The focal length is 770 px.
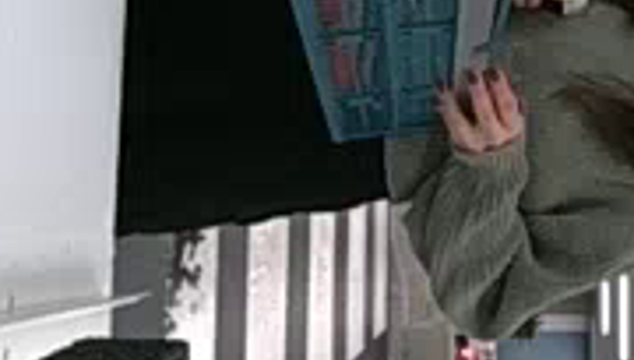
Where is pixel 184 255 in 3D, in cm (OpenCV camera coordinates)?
(-42.5, 25.1, 272.0)

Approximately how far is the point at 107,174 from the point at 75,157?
56mm

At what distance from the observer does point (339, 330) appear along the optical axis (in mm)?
4931

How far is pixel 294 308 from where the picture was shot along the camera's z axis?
154.32 inches

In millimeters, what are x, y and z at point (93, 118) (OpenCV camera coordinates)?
(-188, -55, 708)

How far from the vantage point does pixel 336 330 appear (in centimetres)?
479.2

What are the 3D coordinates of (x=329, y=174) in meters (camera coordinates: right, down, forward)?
(0.018, -0.007, 0.930)

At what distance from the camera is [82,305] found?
678 mm

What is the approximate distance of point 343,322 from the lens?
499.8 cm

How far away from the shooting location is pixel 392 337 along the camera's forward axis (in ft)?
22.072

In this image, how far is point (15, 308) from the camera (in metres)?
0.612

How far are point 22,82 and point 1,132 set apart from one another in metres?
0.043

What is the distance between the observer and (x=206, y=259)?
2.868 meters

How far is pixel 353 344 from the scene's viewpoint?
17.460 ft

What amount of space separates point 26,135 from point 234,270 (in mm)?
2554

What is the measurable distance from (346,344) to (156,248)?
9.166 feet

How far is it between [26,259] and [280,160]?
0.346m
